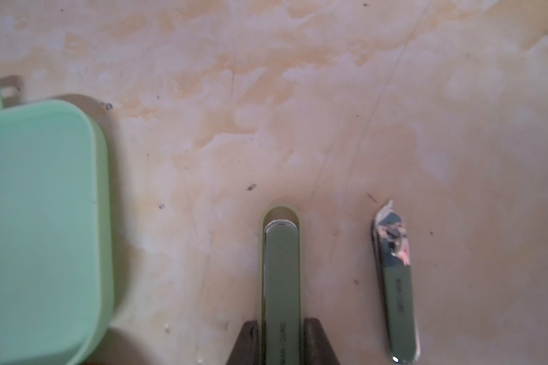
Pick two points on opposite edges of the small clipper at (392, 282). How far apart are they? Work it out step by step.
True size ≈ 1.2 cm
Endpoints: (380, 285), (411, 279)
Size in pixels = √((411 − 380)² + (285 − 279)²) = 32 px
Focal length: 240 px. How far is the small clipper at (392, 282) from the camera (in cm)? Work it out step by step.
Depth = focal length × true size ÷ size in pixels = 240 × 1.2 ÷ 32 = 9.0 cm
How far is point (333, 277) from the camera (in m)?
0.10
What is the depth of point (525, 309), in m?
0.10
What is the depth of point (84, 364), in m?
0.10
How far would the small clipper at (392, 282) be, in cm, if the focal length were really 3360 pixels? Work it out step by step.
Depth = focal length × true size ÷ size in pixels = 3360 × 1.2 ÷ 32 = 126.0 cm
